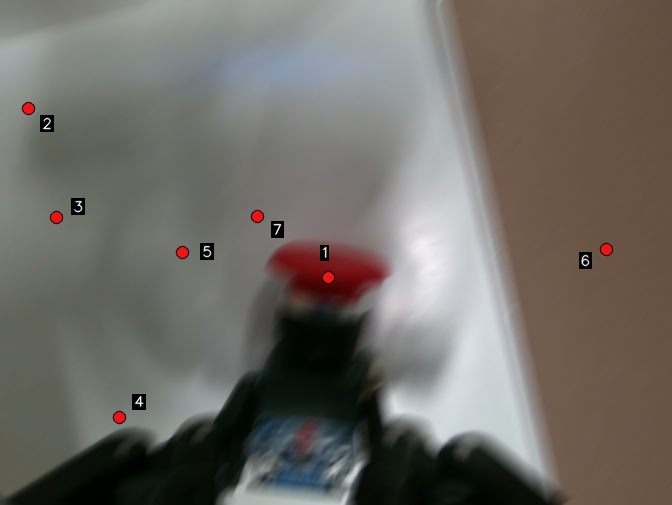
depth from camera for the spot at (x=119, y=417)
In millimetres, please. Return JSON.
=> {"value_mm": 161}
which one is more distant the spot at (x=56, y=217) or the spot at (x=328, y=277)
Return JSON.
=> {"value": "spot at (x=56, y=217)"}
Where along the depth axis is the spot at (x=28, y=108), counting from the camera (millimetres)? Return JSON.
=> {"value_mm": 152}
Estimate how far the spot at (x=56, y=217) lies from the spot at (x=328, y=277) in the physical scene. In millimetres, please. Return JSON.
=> {"value_mm": 111}
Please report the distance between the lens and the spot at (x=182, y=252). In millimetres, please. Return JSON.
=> {"value_mm": 156}
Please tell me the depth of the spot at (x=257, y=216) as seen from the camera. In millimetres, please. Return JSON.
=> {"value_mm": 154}
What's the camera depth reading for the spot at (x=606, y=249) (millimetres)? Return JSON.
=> {"value_mm": 291}
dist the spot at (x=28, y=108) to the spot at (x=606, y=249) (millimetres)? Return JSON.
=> {"value_mm": 344}
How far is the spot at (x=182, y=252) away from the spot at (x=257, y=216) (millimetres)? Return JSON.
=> {"value_mm": 33}
